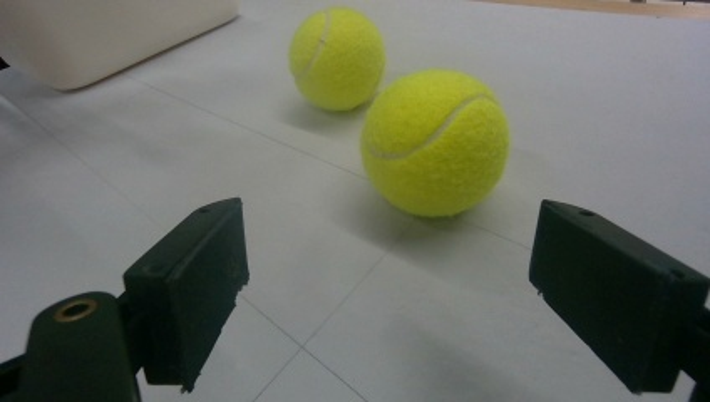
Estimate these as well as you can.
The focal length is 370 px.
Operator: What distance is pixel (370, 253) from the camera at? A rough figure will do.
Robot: around 17 cm
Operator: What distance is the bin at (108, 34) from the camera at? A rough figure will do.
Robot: around 35 cm
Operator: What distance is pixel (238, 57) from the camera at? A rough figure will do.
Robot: around 37 cm
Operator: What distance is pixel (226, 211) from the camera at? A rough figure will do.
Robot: around 9 cm
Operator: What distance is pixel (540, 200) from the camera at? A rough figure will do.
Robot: around 18 cm
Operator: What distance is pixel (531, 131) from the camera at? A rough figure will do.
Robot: around 22 cm
